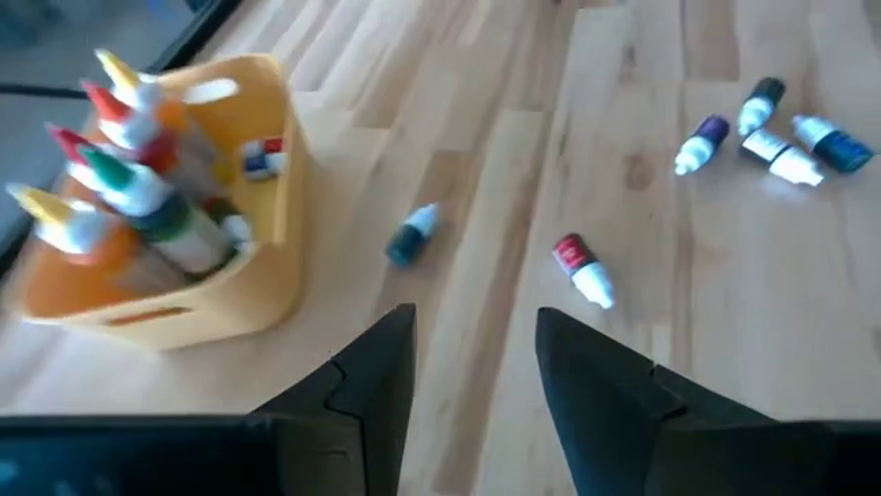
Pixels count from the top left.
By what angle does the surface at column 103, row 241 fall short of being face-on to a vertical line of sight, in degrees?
82°
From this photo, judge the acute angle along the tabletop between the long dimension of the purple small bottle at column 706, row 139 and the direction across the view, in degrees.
45°
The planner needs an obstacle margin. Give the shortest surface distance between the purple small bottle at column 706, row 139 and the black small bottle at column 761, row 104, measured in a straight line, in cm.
1.1 centimetres
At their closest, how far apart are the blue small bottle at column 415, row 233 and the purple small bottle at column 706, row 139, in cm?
16.1 centimetres
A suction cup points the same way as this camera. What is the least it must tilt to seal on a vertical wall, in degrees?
56°
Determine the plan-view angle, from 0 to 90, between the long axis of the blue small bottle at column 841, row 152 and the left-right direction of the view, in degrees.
69°
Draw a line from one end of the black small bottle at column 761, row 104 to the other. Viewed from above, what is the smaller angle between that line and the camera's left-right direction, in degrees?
54°
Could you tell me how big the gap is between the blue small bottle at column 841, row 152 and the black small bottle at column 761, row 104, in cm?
1.3 centimetres
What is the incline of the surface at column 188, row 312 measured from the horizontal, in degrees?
86°
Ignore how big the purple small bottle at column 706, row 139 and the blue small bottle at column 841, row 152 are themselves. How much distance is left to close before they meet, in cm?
4.2 centimetres
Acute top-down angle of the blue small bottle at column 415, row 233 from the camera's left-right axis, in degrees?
56°
